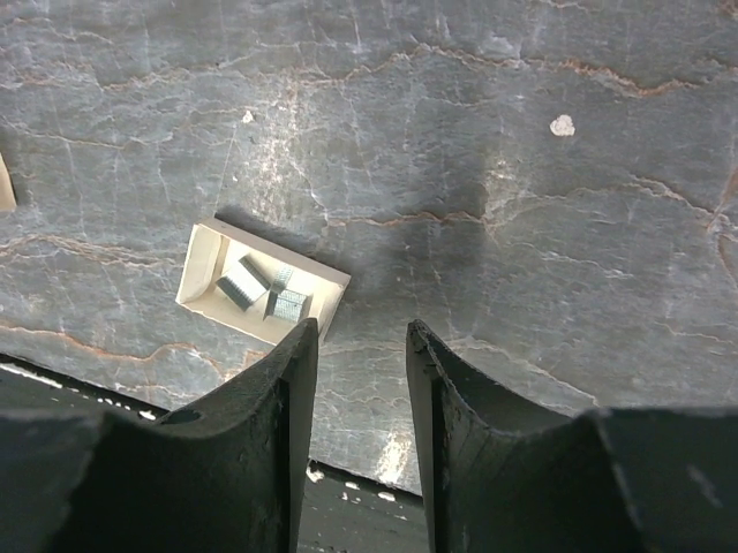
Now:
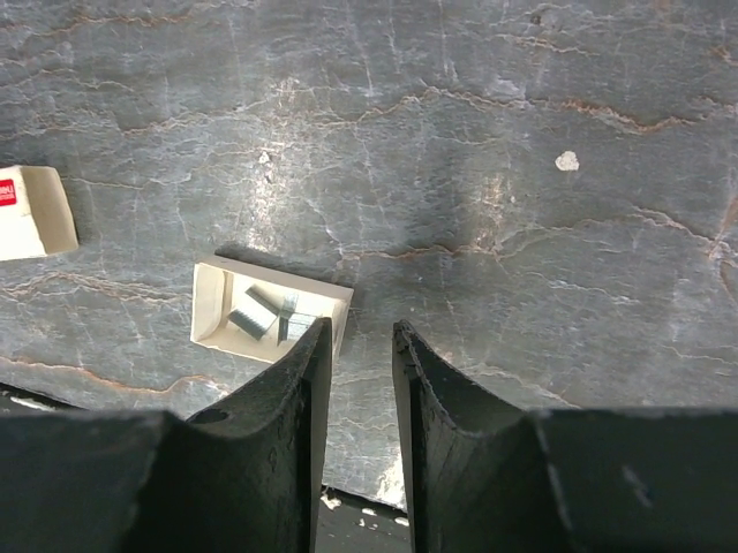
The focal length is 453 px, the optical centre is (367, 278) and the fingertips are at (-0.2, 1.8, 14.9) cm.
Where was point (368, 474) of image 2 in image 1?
[351, 447]
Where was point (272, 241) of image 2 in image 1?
[256, 205]
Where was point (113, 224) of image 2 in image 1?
[93, 184]
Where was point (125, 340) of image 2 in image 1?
[106, 305]
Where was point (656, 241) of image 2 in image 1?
[653, 212]
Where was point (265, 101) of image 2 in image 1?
[249, 57]
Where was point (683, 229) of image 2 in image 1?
[681, 200]
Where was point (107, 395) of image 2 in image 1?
[89, 362]
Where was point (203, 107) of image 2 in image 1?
[185, 62]
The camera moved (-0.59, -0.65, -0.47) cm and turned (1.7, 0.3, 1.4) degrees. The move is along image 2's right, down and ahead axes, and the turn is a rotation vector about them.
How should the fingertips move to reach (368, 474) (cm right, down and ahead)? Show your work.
Match in image 1: (351, 447)
Lens distortion: small
Corrected for the turn = (351, 447) rotated by (-1.7, -0.3, -1.4) degrees = (353, 463)
Disparity in x = 353 - 368 = -15 px
Pixels from centre = 353 - 367 = -14 px
Depth = (focal length * move right - pixels from centre * move ahead) / disparity = (453 * (-0.59) - (-14) * (-0.47)) / (-15) = (-267.27 - 6.58) / (-15) = -273.85 / (-15) = 18.3 cm
Right of the camera = (x - centre x) * depth / focal length = (368 - 367) * 18.3 / 453 = 0.0 cm
Down from the camera = (y - centre y) * depth / focal length = (474 - 278) * 18.3 / 453 = 7.9 cm
From the fingertips = (right, down, depth) - fingertips = (0.0, 7.9, 18.3) - (-0.2, 1.8, 14.9) = (0.2, 6.1, 3.4) cm
Between the fingers? no
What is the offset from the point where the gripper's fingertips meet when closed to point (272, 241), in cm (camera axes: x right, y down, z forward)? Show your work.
Match in image 1: (256, 205)
Lens distortion: small
Corrected for the turn = (256, 205) rotated by (-1.7, -0.3, -1.4) degrees = (252, 221)
Disparity in x = 252 - 272 = -20 px
Pixels from centre = 252 - 367 = -115 px
Depth = (focal length * move right - pixels from centre * move ahead) / disparity = (453 * (-0.59) - (-115) * (-0.47)) / (-20) = (-267.27 - 54.05) / (-20) = -321.32 / (-20) = 16.1 cm
Right of the camera = (x - centre x) * depth / focal length = (272 - 367) * 16.1 / 453 = -3.4 cm
Down from the camera = (y - centre y) * depth / focal length = (241 - 278) * 16.1 / 453 = -1.3 cm
From the fingertips = (right, down, depth) - fingertips = (-3.4, -1.3, 16.1) - (-0.2, 1.8, 14.9) = (-3.2, -3.1, 1.2) cm
Between the fingers? no
